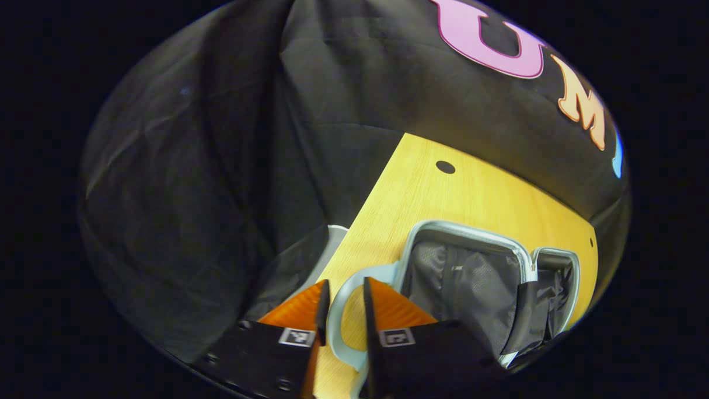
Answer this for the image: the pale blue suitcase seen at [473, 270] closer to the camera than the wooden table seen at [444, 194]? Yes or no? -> Yes.
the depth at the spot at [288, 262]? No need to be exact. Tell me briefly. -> The depth is 632 millimeters.
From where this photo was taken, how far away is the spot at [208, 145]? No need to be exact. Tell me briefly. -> Estimated at 283 millimeters.
